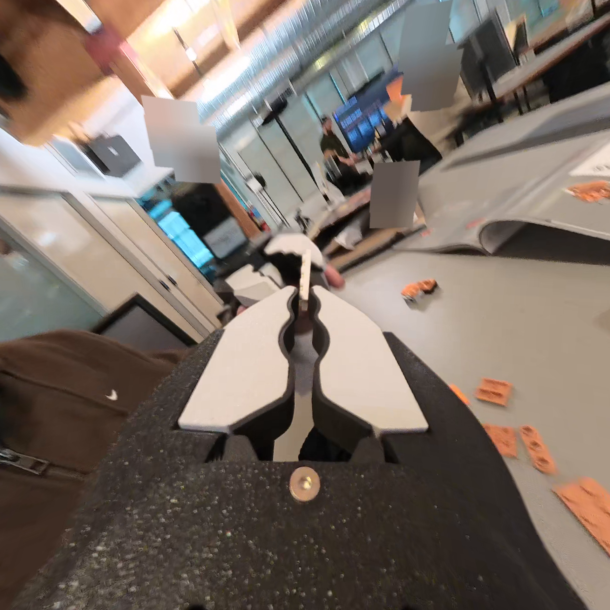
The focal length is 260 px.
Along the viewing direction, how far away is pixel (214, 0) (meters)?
2.991 meters
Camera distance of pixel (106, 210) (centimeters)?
311.6 centimeters
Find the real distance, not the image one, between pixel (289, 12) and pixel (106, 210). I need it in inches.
147.1 inches
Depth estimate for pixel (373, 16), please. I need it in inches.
195.4 inches
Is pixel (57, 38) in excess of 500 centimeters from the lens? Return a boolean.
False
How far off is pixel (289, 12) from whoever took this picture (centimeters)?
361.2 centimeters
